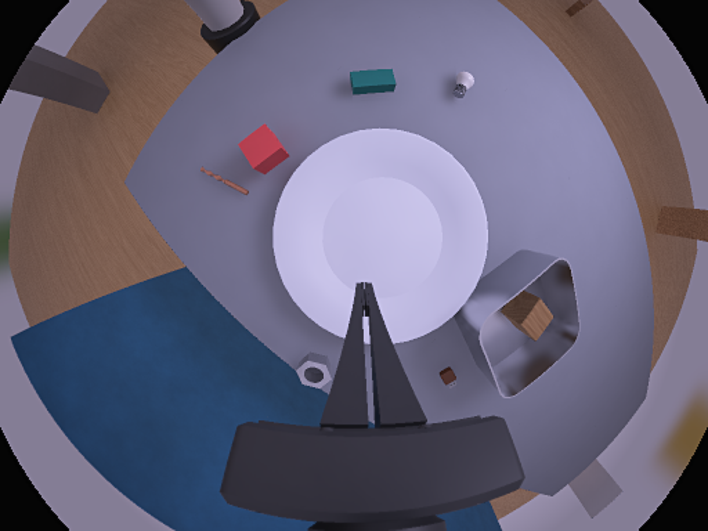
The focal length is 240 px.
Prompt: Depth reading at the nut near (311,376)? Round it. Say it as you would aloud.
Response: Twenty-eight centimetres

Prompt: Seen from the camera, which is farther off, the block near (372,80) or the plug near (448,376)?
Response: The plug

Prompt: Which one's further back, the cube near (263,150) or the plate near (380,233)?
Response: The plate

